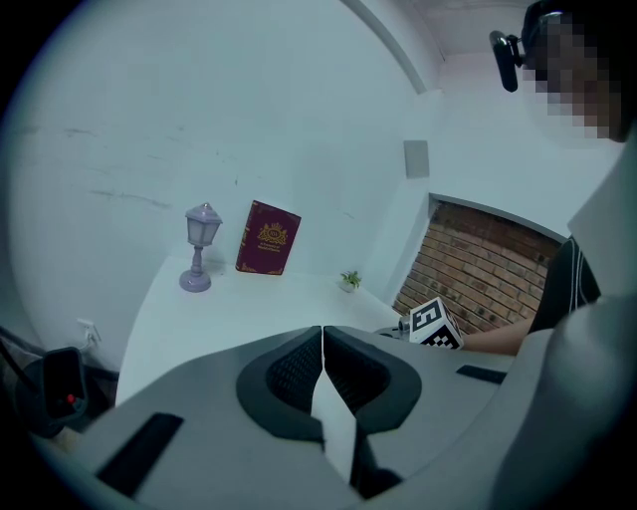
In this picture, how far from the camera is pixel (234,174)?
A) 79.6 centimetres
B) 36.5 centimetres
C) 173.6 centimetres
B
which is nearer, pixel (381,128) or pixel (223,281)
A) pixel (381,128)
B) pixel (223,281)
B
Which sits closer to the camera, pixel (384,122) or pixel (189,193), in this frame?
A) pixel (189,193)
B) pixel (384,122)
A
